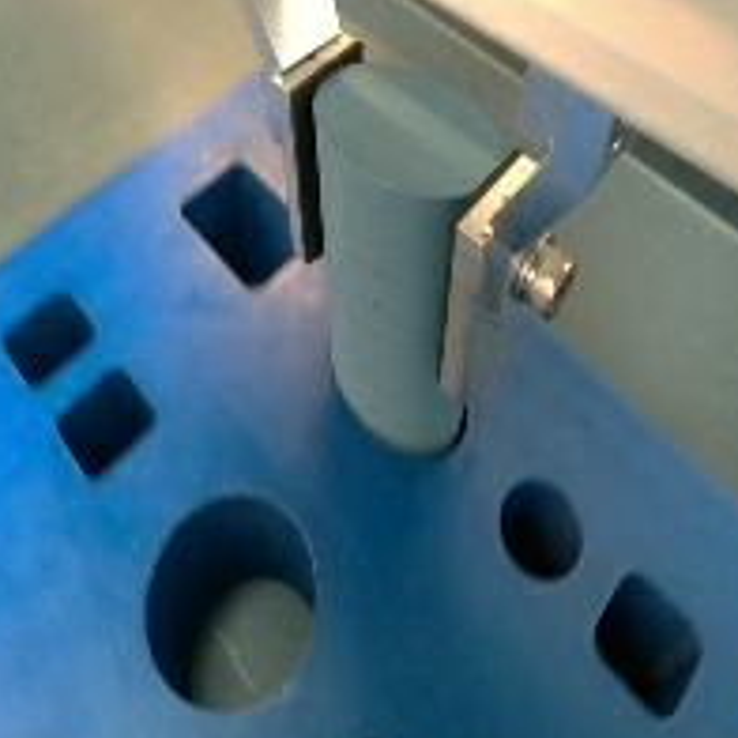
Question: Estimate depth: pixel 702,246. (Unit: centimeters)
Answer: Depth: 27.1 cm.

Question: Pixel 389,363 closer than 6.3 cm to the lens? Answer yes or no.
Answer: no

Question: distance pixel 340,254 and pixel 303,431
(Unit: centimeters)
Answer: About 4.6 cm apart.

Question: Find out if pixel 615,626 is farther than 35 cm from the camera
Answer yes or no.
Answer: no

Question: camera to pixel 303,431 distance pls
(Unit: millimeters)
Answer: Estimated at 165 mm.

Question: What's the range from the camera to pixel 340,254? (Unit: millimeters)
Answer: Somewhere near 136 mm.

